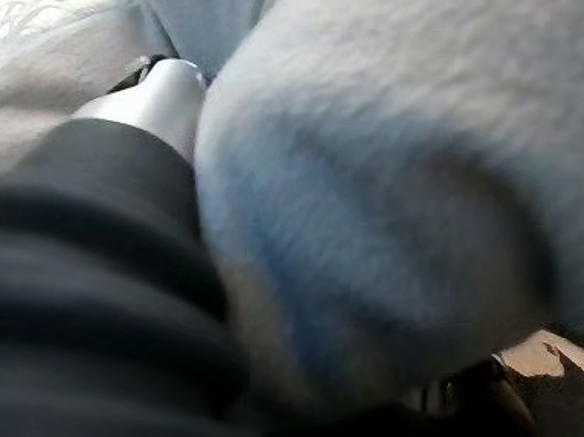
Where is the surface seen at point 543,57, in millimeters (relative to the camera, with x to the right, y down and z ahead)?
(26, -17, 48)

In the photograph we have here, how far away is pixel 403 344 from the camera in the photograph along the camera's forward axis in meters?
0.062

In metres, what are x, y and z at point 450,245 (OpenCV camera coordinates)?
(0.019, 0.003, 0.056)

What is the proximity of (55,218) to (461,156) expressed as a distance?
4.4 cm

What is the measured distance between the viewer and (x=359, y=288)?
0.059 meters

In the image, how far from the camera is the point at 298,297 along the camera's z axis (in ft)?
0.206

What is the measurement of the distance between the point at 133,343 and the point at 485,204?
0.133ft

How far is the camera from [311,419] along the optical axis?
69 millimetres

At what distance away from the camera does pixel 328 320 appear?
0.062 meters

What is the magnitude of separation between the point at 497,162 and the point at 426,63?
1.3cm

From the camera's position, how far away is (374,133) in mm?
52

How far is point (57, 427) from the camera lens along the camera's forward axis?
45 mm

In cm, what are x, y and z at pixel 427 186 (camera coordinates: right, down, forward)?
(1.5, -0.4, 5.3)

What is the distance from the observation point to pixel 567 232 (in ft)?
0.170

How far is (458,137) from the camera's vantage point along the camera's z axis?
49 millimetres
